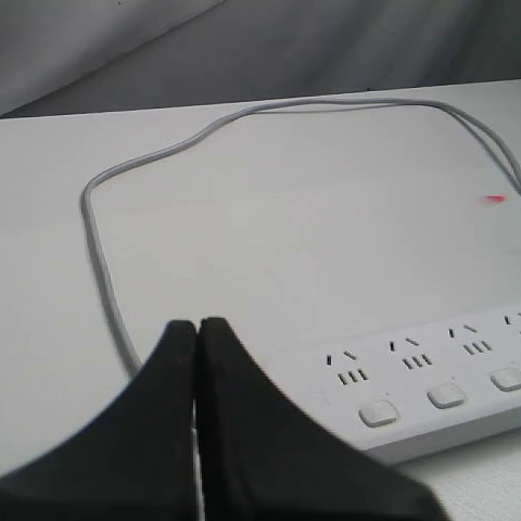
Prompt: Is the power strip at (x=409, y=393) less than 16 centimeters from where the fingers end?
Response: Nope.

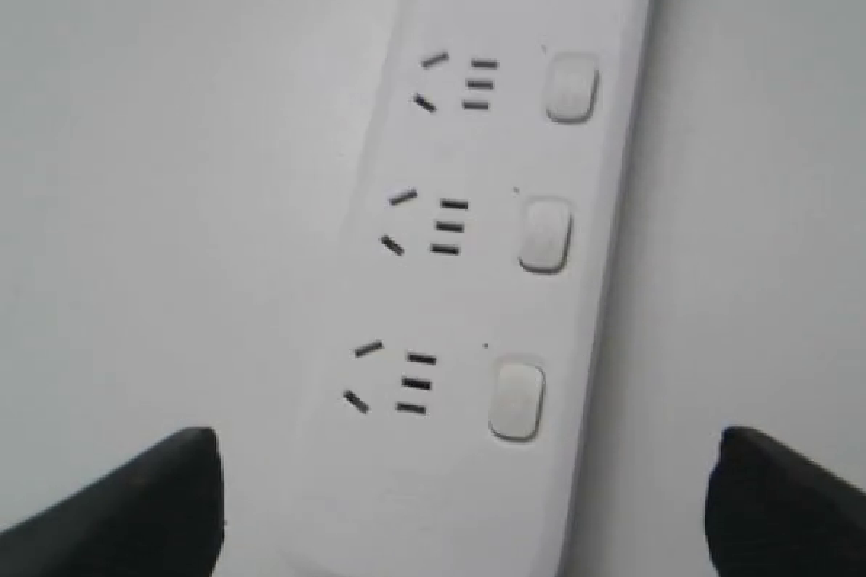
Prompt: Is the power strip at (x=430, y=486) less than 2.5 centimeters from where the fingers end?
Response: Nope.

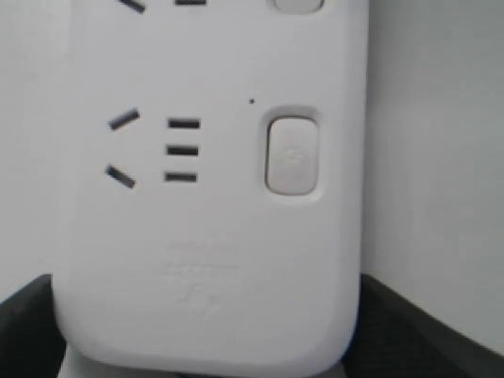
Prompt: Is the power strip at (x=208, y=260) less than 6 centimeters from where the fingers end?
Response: Yep.

